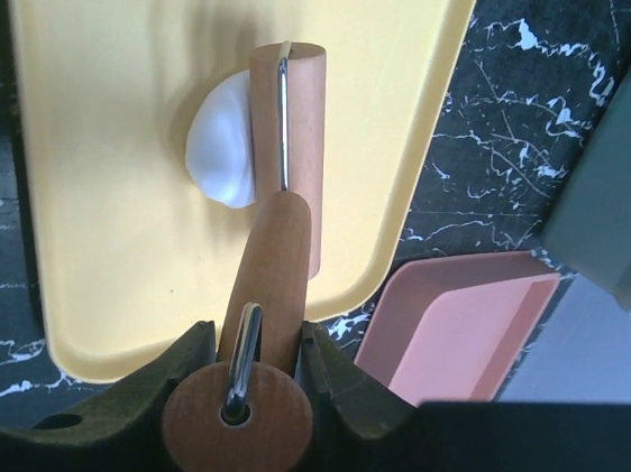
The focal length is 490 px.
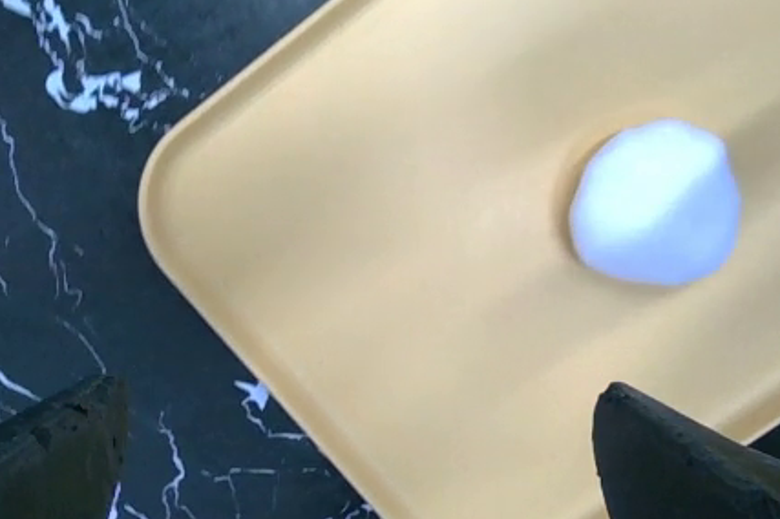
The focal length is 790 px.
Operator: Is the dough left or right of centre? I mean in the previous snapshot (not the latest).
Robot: Left
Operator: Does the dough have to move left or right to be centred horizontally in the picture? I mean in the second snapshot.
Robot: Left
